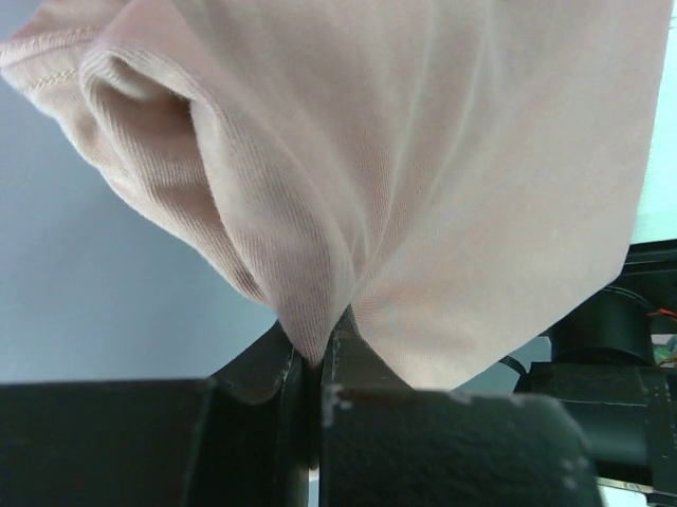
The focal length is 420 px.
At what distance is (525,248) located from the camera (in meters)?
0.22

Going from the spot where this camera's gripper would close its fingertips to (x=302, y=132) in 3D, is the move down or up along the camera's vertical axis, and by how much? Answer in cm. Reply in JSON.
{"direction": "up", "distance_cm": 5.3}

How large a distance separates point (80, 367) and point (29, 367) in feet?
0.10

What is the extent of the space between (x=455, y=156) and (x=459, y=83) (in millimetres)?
29

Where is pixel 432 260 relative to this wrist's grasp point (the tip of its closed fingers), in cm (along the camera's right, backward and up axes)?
(5.0, -4.6, 1.6)

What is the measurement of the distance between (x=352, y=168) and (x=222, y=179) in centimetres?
5.1

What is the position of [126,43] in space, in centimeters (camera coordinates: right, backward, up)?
(-4.3, -8.3, 4.4)

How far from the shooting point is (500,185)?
0.20 meters

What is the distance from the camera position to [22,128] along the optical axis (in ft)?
0.91

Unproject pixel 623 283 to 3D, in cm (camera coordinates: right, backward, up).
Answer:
(20.3, -29.0, -1.8)

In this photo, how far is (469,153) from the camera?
0.18 metres

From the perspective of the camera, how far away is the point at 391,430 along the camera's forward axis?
0.103 feet

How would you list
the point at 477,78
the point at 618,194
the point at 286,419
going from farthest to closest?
1. the point at 618,194
2. the point at 477,78
3. the point at 286,419

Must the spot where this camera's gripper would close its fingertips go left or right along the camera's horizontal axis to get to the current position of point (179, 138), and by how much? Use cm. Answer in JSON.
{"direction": "left", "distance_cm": 3.3}

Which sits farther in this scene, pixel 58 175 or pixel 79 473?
pixel 58 175

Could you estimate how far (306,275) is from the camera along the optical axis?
4.01 inches

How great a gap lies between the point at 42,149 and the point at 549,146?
32.0 cm

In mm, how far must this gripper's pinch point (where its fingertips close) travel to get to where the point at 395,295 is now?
52

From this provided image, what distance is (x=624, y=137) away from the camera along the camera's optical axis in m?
0.21

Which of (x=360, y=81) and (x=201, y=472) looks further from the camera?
(x=360, y=81)

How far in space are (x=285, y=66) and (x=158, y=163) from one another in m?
0.05

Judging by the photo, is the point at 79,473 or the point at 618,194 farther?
the point at 618,194

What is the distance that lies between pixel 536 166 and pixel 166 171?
0.575 ft

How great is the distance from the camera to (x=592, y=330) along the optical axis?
0.904ft

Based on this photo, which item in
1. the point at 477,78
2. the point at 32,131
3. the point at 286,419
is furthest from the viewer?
the point at 32,131

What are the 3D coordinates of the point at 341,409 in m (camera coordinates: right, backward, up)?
(0.000, -0.032, -0.012)

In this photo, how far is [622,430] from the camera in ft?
0.70
